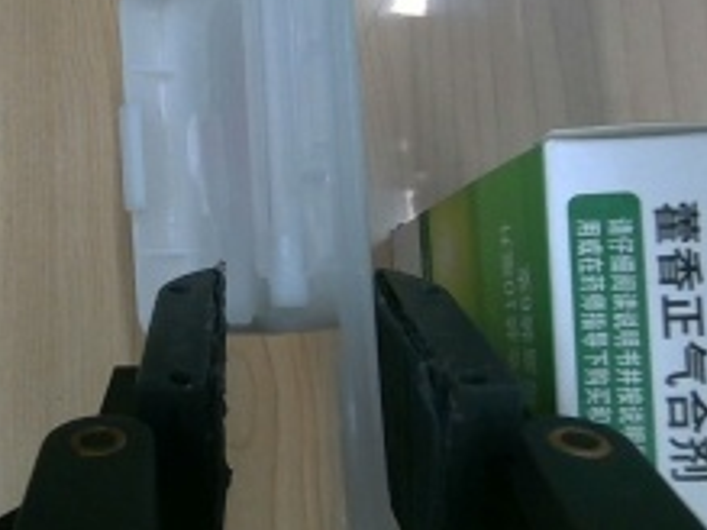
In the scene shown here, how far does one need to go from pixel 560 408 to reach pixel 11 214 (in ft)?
0.470

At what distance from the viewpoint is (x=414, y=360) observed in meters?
0.085

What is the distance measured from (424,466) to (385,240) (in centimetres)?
10.5

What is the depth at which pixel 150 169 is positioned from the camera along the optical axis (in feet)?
0.558

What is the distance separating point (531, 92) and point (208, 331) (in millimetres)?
132

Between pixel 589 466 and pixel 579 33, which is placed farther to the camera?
pixel 579 33

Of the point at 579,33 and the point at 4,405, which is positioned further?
the point at 579,33

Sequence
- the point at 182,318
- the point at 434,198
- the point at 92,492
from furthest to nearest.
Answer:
the point at 434,198 → the point at 182,318 → the point at 92,492

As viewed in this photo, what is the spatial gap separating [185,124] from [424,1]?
0.071 meters

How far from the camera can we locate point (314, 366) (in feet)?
0.583

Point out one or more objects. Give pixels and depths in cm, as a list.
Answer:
- green-and-white medicine carton (666, 334): 9.4 cm

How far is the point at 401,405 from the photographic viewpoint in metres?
0.089

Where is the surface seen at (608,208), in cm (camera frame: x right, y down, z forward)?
(3.1, -0.7, 9.5)

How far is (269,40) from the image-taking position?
90mm

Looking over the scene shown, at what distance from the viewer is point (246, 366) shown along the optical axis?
0.576 ft

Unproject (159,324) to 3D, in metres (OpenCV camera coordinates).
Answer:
(-0.025, 0.008, 0.089)

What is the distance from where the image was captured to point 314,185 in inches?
3.66

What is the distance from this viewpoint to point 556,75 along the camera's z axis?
7.56 inches
